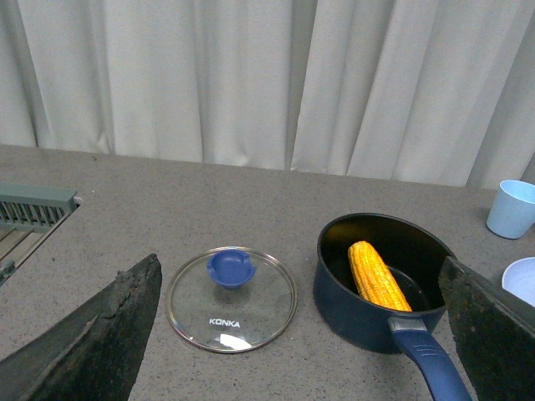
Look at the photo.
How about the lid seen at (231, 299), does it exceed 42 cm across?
No.
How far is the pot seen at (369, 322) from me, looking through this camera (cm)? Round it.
35 cm.
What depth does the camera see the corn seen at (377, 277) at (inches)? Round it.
16 in.
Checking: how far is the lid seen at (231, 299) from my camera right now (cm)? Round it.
43 cm.
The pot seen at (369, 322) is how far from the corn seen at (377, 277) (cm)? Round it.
6 cm.
